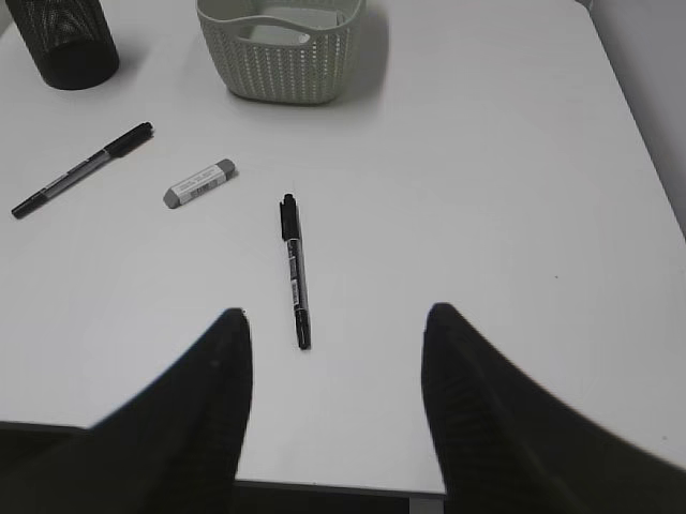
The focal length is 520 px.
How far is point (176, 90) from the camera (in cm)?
53.4
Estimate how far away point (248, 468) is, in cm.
31.6
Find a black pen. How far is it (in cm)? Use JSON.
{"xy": [289, 209], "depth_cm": 43.1}
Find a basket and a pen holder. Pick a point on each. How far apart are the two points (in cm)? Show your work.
Basket: pixel (272, 56), depth ≈ 47.1 cm
Pen holder: pixel (65, 32), depth ≈ 48.9 cm
Difference across the image ≈ 19.5 cm
Depth difference = 48.9 - 47.1 = 1.8 cm
Distance = √(difference across the image² + depth difference²) = √(19.5² + 1.8²) = 19.6 cm
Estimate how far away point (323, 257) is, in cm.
41.2
